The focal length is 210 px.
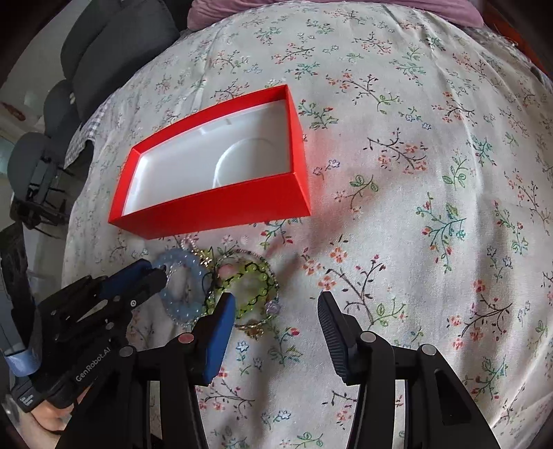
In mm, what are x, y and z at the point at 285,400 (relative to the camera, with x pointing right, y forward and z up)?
(6, 123, -113)

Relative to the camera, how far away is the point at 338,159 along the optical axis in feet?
0.523

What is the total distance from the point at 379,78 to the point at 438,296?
221mm

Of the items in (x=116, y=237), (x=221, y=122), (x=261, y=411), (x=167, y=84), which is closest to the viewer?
(x=261, y=411)

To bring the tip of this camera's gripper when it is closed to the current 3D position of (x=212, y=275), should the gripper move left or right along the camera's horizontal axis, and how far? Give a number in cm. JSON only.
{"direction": "left", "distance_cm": 5.6}

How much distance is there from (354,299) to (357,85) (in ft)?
0.687

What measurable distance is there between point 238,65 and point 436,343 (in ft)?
1.268

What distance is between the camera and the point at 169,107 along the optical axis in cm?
25.7

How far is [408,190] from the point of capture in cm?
13.2

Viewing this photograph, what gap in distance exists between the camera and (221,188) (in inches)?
4.62

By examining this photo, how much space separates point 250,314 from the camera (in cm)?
15.3

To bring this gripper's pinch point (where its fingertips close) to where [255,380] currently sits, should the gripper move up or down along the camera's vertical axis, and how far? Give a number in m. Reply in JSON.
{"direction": "down", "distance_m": 0.068}

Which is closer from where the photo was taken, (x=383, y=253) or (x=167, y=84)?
(x=383, y=253)

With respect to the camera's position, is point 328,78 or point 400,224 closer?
point 400,224

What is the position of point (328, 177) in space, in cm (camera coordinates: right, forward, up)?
(4.0, 15.8, 5.2)

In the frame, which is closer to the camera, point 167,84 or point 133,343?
point 133,343

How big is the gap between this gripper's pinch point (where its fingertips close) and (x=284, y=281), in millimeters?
22

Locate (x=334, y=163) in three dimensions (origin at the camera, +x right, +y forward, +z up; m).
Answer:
(0.046, 0.160, 0.065)

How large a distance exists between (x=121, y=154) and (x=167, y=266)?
0.269 meters

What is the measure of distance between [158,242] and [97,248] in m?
0.154

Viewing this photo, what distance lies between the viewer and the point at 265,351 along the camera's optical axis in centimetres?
14.2

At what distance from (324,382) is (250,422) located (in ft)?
0.240

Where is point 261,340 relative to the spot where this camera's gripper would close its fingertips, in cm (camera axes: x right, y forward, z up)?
(-1.3, 1.6, -3.5)

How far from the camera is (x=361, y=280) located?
0.433 ft

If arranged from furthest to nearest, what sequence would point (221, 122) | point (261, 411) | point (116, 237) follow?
point (116, 237) → point (221, 122) → point (261, 411)

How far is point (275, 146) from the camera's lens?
0.138 meters

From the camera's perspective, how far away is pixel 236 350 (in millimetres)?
150
